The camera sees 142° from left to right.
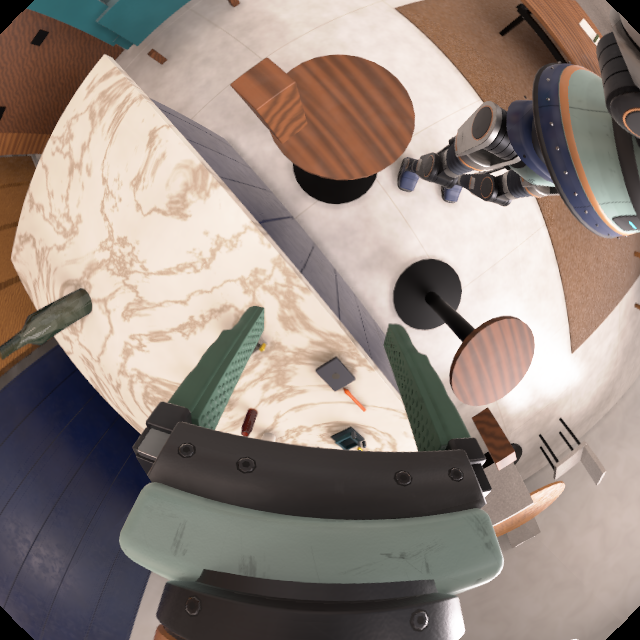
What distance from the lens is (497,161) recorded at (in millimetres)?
474

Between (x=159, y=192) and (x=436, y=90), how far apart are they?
1502 mm

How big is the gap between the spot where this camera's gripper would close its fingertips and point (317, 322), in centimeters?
32.8

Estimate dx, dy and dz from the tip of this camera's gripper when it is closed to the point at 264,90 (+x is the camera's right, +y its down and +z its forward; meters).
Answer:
(-0.070, -0.277, 0.049)

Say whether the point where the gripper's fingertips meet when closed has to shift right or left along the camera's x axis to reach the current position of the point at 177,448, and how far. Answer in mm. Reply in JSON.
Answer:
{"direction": "left", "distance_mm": 38}

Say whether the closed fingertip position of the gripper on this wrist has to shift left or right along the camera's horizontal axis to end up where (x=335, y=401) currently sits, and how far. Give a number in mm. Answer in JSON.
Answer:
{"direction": "right", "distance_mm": 32}

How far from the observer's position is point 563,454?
2207 mm

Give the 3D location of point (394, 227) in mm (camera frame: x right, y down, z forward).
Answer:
(398, -494, 1282)

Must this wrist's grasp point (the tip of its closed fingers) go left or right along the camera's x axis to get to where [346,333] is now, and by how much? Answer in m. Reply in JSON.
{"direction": "right", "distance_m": 0.049}

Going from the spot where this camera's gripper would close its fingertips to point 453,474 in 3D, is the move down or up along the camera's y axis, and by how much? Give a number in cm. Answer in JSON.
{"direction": "down", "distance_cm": 3.5}

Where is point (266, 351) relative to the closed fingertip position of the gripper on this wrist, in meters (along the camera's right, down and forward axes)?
(-0.115, 0.061, 0.359)

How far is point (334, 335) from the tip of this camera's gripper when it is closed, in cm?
34.0

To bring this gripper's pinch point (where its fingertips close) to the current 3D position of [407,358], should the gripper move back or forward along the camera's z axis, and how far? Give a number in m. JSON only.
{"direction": "back", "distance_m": 0.043}

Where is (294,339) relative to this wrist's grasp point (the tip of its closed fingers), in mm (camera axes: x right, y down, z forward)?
(-55, 35, 345)

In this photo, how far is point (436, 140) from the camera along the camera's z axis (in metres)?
1.062

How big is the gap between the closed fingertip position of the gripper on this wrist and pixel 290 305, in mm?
323

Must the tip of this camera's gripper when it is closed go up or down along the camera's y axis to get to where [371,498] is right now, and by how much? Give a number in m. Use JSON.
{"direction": "down", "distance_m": 0.035}

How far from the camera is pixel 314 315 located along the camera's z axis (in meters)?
0.490

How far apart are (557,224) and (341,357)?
72.66 inches

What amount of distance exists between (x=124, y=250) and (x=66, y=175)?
32.3 centimetres
